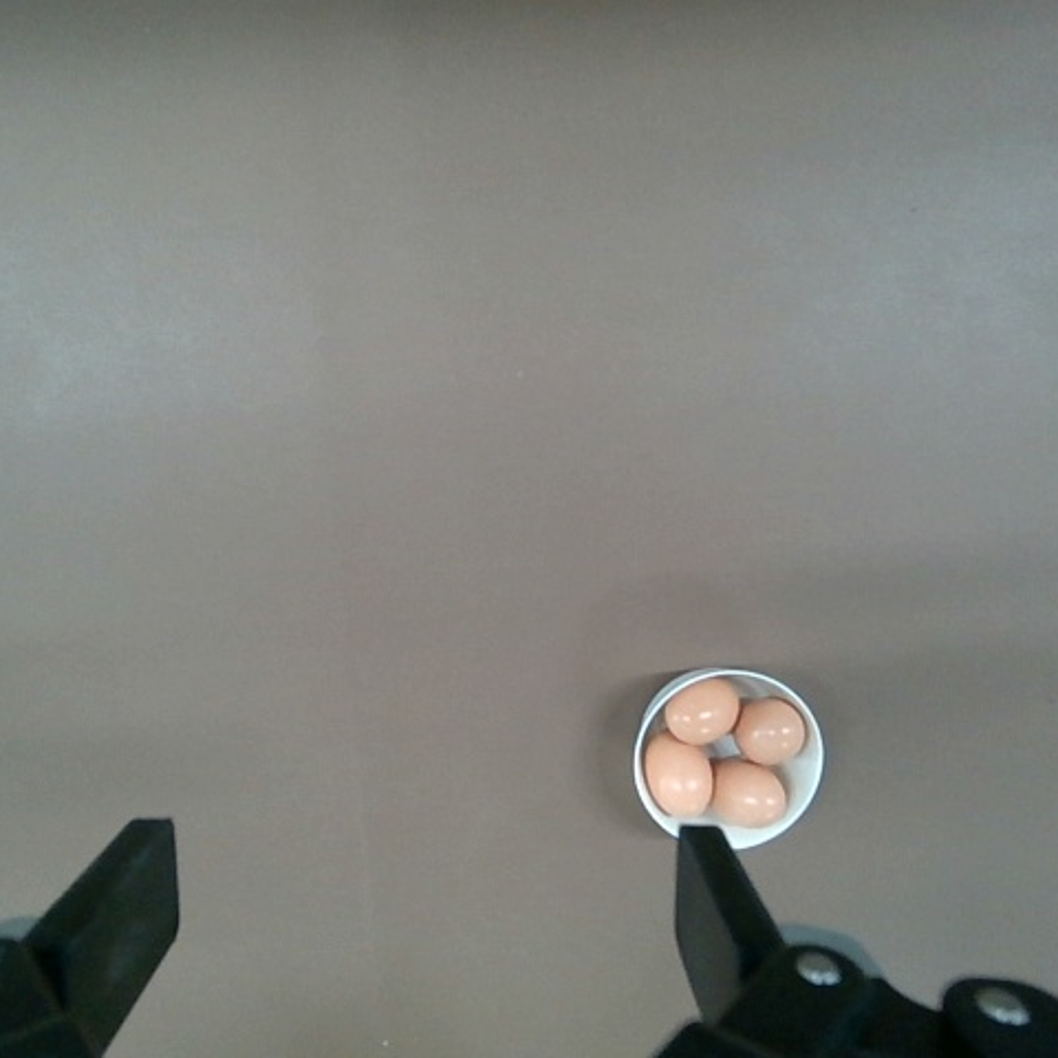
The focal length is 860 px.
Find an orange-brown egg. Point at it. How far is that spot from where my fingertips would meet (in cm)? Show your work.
Where the fingertips would meet: at (433, 843), depth ≈ 16.4 cm
Orange-brown egg: at (746, 799), depth ≈ 51.2 cm
Ahead = object depth − fingertip depth = 51.2 − 16.4 = 34.8 cm
Right of the fingertips ≈ 16.5 cm
Down from the fingertips ≈ 10.1 cm
Distance = √(ahead² + right² + down²) = √(34.8² + 16.5² + 10.1²) = 39.8 cm
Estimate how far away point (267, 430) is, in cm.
54.6
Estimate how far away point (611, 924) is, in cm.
58.7
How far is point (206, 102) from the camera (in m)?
0.52
